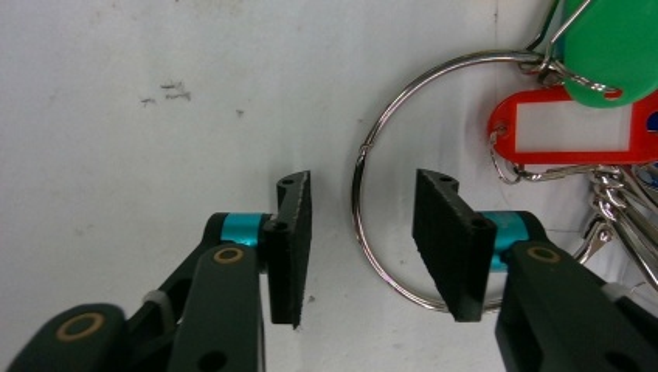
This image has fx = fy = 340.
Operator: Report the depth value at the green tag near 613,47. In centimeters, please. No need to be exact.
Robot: roughly 9 centimeters
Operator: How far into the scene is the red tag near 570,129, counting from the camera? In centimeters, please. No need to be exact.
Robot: roughly 10 centimeters
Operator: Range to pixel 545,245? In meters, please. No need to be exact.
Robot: roughly 0.07 meters
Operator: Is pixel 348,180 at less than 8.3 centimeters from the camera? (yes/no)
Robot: no
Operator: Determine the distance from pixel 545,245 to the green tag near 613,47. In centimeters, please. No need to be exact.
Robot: roughly 6 centimeters
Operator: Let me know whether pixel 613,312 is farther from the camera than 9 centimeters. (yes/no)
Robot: no
